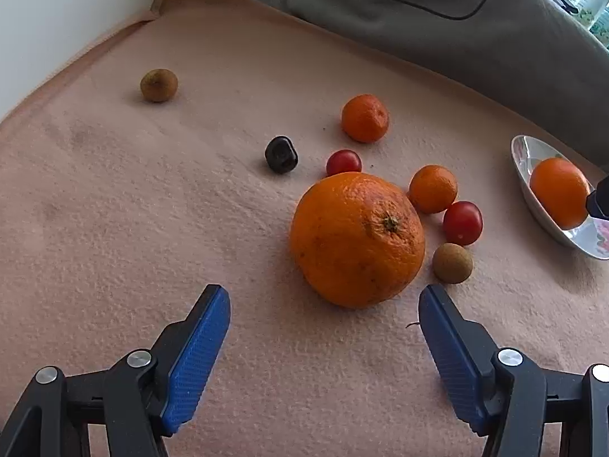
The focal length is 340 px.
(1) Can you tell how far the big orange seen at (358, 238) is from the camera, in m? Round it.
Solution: 0.16 m.
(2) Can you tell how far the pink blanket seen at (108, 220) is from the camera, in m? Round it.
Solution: 0.16 m.
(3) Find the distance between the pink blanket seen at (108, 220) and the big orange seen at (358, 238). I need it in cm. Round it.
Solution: 13 cm.
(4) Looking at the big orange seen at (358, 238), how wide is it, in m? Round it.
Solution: 0.07 m.
